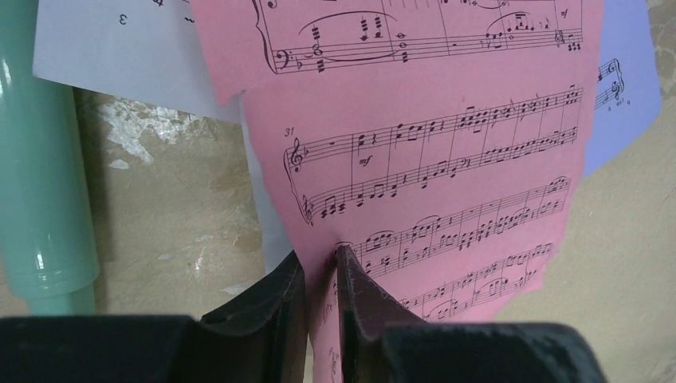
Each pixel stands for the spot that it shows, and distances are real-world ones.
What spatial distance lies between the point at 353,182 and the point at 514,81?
0.097 m

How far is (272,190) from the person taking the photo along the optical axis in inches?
5.23

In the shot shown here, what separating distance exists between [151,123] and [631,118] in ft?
0.910

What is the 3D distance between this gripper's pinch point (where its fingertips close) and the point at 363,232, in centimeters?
2.1

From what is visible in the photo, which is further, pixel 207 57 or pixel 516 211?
pixel 516 211

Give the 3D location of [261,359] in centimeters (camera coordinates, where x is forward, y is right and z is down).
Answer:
(5.3, -1.3, 2.6)

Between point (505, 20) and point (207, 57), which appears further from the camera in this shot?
point (505, 20)

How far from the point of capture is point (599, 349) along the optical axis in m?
0.304

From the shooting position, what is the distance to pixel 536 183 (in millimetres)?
201

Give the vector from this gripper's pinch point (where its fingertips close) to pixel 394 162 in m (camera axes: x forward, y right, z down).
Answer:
(0.005, 0.030, -0.038)

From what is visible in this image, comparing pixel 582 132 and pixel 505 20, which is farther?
pixel 582 132

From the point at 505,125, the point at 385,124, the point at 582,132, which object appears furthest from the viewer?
the point at 582,132

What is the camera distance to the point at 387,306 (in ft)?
0.269

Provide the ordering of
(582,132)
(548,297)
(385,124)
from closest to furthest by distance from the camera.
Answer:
(385,124) → (582,132) → (548,297)

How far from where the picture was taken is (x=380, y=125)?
145 mm

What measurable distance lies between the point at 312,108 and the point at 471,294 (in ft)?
0.520

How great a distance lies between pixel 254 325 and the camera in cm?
6.4

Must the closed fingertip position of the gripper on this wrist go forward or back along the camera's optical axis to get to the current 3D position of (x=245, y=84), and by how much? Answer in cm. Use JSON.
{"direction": "back", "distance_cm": 3.0}

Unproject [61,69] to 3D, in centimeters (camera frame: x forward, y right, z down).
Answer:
(9.5, -7.8, -3.4)

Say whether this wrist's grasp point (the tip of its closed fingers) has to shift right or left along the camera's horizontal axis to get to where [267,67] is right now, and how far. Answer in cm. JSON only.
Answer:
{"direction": "left", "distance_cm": 1.9}

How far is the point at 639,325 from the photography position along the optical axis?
0.311 m

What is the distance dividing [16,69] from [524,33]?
0.211 m

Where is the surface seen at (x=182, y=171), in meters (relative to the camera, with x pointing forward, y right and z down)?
(0.176, -0.082, -0.011)

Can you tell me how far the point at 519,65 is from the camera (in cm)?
16.7

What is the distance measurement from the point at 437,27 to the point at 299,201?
3.67 inches

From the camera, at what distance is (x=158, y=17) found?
10.4 cm

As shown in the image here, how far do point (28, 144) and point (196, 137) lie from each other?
0.064 meters
